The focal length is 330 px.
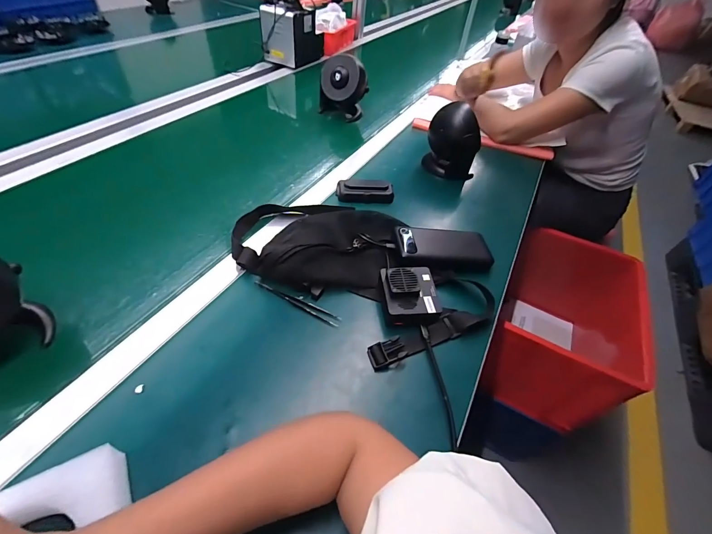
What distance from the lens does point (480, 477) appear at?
21.5 centimetres

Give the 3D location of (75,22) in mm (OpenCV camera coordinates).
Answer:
(-910, -795, 1078)

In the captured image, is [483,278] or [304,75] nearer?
[483,278]

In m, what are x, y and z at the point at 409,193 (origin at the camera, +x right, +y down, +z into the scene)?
(0.107, -0.146, 0.663)

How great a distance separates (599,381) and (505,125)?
59.0cm

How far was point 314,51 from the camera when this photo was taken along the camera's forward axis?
1.108 meters

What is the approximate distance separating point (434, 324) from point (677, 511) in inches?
51.08

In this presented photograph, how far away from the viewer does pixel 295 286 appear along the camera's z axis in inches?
18.65

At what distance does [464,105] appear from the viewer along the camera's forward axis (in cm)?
66.6

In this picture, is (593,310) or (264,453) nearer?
(264,453)

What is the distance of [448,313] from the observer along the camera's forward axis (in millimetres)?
448

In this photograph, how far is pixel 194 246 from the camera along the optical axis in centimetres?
51.4

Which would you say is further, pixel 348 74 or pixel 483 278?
pixel 348 74

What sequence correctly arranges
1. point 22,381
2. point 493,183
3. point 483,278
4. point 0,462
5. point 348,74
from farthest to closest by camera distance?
point 493,183 > point 348,74 > point 483,278 > point 22,381 > point 0,462

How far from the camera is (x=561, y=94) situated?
0.741 meters

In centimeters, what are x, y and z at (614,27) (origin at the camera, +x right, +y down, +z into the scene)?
(58.1, -53.9, 74.5)

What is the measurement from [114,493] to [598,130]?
111.0 cm

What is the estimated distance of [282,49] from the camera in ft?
3.296

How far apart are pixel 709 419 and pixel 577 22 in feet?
4.255

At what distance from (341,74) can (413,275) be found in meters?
0.601

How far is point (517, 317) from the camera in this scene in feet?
3.375

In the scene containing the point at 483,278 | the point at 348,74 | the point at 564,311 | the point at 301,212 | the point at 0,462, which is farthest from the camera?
the point at 564,311

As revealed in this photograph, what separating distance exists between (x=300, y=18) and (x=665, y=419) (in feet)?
5.974
